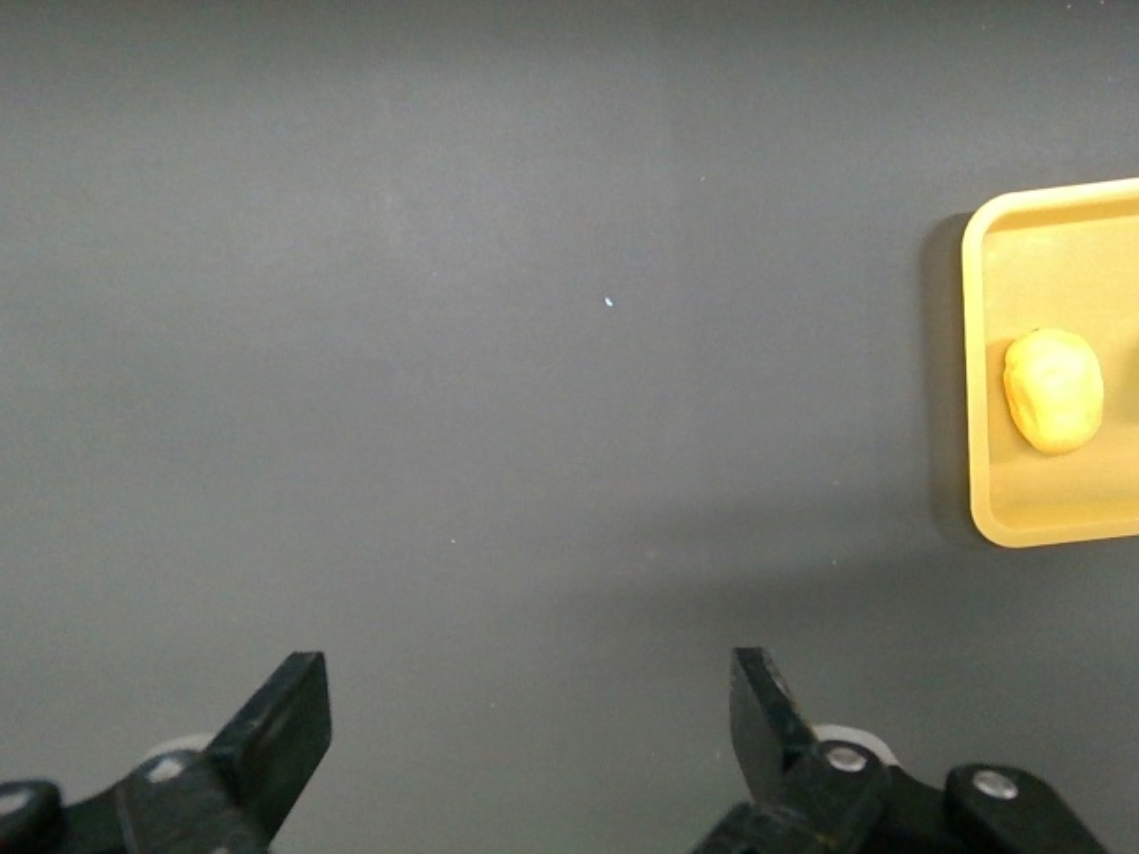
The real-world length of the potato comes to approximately 0.090 m.
